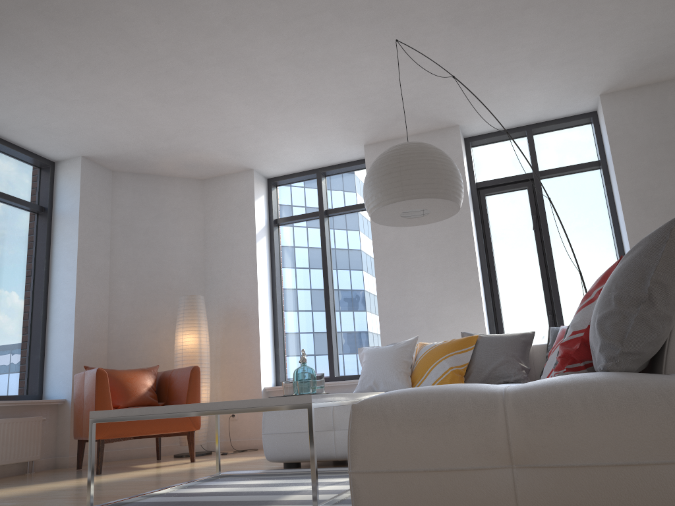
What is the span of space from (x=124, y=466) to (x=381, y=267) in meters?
2.92

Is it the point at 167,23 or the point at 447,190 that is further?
the point at 167,23

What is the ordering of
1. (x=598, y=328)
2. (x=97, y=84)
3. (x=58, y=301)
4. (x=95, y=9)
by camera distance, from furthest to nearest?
(x=58, y=301) > (x=97, y=84) > (x=95, y=9) > (x=598, y=328)

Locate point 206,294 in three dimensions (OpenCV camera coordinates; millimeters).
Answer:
(-1439, 453, 6430)

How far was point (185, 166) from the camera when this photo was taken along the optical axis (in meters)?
6.37

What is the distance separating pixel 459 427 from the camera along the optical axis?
144 cm

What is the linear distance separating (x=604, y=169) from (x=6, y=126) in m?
5.54

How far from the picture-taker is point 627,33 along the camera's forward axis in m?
4.50

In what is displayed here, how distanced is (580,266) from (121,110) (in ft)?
14.7

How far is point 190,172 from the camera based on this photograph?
21.4ft

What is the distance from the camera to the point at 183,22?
4.01m

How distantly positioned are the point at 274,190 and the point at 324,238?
3.08ft

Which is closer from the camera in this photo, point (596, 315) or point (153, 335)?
point (596, 315)

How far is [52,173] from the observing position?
19.6 ft

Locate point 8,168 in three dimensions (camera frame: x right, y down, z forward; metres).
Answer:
(-3.17, -0.82, 5.64)

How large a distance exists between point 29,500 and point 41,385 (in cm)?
249

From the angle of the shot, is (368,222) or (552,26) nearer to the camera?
(552,26)

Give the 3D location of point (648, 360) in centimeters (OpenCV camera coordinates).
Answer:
(98, 34, 184)

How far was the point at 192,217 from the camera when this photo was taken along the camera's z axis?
6.60 metres

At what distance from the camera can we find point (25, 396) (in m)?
5.29

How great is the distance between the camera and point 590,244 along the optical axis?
563 cm

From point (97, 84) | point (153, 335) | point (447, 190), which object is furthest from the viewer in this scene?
point (153, 335)

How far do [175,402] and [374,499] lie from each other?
12.9 feet
